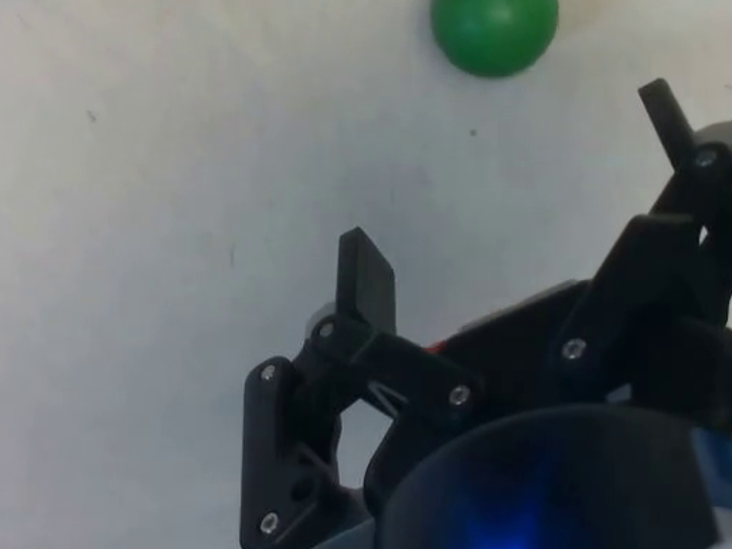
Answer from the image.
distance camera point (0, 307)
43.3 centimetres
What is the direct line distance between point (550, 239) and point (88, 539)?
37.4 centimetres
Out of point (550, 239) and point (126, 490), which one is the farther away?
point (126, 490)
Looking at this photo, what's the depth of point (143, 103)?
35.4 centimetres
Checking: how far is point (88, 539) from my camera right now?
57.4 centimetres
Point (385, 88) and point (126, 490): distance?
32.1 centimetres
Point (385, 88) — depth?
34.5 centimetres
How far into the scene is point (176, 327), counting from the camera?
43.8 centimetres
